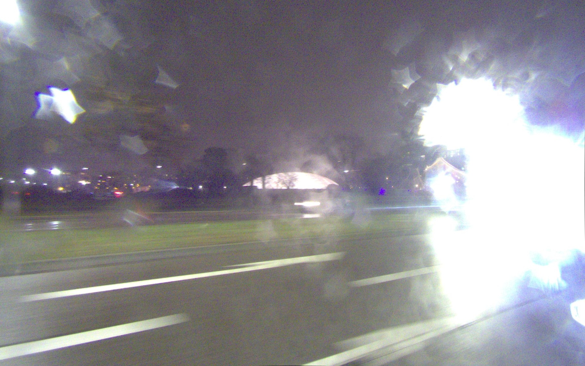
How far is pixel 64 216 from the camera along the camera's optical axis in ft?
53.9

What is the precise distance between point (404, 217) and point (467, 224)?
7.61 feet

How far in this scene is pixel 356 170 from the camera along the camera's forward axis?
28.6 m

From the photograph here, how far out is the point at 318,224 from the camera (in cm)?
994

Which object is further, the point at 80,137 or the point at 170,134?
the point at 170,134

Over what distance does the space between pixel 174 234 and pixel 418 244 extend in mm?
6279

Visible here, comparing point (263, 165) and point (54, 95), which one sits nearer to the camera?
point (54, 95)

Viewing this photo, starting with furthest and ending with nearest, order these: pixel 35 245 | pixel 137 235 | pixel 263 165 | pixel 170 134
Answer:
pixel 263 165, pixel 170 134, pixel 137 235, pixel 35 245

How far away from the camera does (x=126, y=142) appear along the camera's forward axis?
19.0m

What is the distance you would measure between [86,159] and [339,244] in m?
19.4

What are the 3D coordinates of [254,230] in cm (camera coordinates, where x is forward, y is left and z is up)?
(834, 112, -121)

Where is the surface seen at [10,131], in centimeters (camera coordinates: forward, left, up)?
(1653, 1564, 283)

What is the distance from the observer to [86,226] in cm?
919

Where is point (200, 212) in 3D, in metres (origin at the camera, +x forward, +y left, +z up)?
(20.05, 6.29, -1.75)

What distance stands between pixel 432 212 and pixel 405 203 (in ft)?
52.3

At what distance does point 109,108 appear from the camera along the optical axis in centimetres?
1809

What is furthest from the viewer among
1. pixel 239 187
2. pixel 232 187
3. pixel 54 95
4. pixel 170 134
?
pixel 239 187

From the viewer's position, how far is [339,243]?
8.11 m

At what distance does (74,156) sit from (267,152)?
12.9m

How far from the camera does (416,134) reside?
3232cm

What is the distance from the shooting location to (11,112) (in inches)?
651

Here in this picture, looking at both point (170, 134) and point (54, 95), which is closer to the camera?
point (54, 95)

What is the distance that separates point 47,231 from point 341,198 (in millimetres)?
18279
